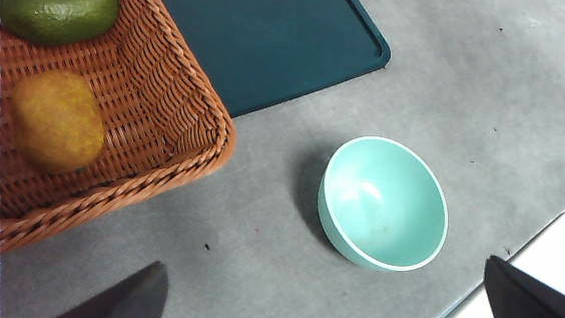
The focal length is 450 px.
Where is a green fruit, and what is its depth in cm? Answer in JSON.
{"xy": [61, 4], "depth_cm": 32.8}
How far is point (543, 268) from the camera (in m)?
0.51
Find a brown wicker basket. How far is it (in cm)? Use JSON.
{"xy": [151, 70], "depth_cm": 36.5}
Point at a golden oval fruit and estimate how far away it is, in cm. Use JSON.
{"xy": [55, 120], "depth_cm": 29.0}
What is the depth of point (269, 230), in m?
0.39
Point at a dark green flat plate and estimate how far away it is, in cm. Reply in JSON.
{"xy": [269, 32], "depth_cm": 48.0}
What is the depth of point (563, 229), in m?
0.55
